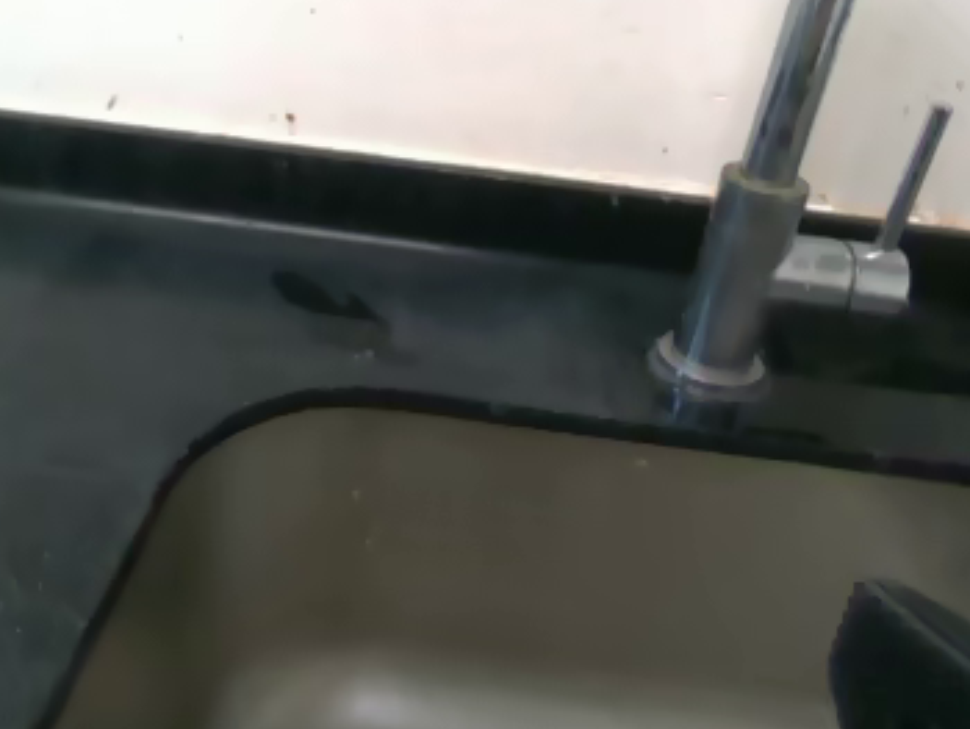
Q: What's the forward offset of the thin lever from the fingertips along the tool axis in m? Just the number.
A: 0.282
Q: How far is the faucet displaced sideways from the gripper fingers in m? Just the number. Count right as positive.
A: 0.145
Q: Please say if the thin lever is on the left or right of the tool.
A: right
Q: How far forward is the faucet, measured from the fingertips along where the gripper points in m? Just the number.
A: 0.261
